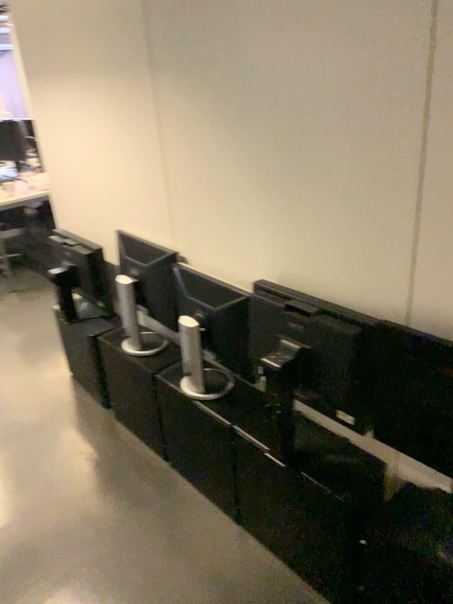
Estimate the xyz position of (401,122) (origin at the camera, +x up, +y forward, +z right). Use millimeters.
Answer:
(381, 1107, 387)

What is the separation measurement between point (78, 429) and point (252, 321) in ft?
4.32

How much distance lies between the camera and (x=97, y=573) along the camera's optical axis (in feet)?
5.64

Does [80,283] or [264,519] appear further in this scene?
[80,283]

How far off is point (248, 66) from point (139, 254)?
3.08ft

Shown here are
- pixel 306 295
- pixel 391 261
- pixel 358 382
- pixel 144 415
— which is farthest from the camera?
pixel 144 415

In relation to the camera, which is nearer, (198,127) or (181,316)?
(198,127)

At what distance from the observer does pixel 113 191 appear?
220 centimetres

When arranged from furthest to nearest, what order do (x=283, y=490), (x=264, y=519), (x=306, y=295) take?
(x=264, y=519), (x=283, y=490), (x=306, y=295)

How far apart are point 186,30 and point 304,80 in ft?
1.61

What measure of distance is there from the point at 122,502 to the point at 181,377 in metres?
0.58

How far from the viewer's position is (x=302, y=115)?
1.31 metres

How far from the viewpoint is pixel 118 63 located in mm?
1854

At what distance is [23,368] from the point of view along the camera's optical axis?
3.02m

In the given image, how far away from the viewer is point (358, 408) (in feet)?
4.51

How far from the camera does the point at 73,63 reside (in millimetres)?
2104

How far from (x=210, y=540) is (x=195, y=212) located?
1.18 meters

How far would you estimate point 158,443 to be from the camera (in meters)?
2.22

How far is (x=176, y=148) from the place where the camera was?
5.78ft

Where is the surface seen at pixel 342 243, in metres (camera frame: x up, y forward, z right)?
(0.14, 1.35, 0.31)

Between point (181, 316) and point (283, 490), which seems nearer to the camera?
point (283, 490)

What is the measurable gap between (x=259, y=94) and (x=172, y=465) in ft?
5.05

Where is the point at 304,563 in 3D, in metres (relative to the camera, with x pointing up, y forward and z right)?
(-0.86, 1.60, 0.25)
